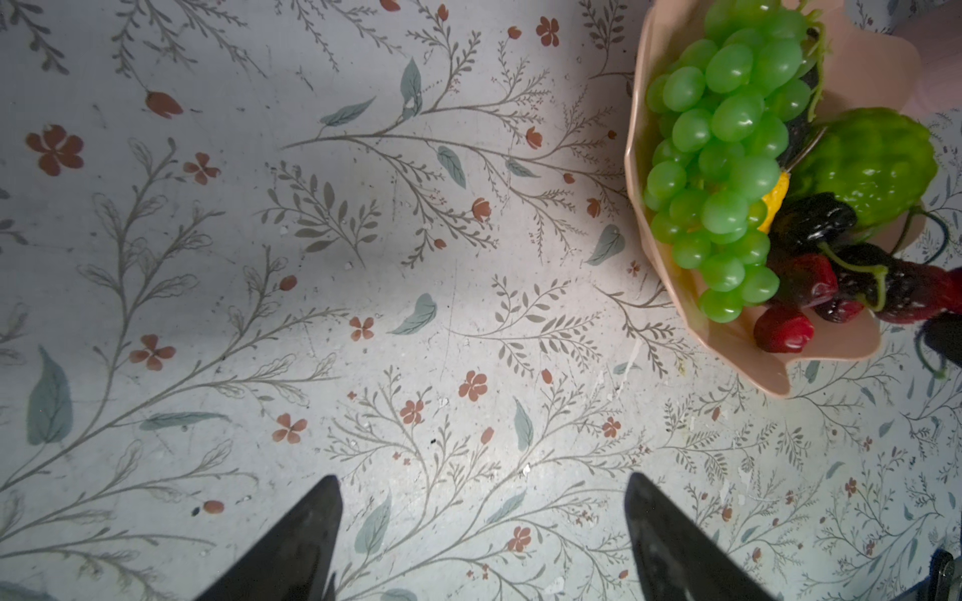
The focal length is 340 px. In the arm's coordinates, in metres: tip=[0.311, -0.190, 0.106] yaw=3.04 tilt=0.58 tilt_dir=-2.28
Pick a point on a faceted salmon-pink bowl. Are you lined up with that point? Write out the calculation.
Faceted salmon-pink bowl: at (873, 63)
Where the gripper would land: (416, 401)
Offset right in the image ≈ 0.288 m
Offset up in the image ≈ 0.195 m
Image right, in the arm's axes = (cos(yaw), sin(yaw)) = (cos(3.04), sin(3.04)) = (-0.995, 0.101)
Image up, in the arm's axes = (-sin(yaw), cos(yaw)) = (-0.101, -0.995)
Move = offset right · image right + offset up · image up = 0.288 · (-0.995, 0.101) + 0.195 · (-0.101, -0.995) = (-0.306, -0.165) m
New position = tip + move = (0.311, -0.190) + (-0.306, -0.165) = (0.005, -0.355) m
Length of the move = √((-0.306)² + (-0.165)²) = 0.348 m
Lined up (within 0.02 m)? 0.348 ≥ 0.02, so no
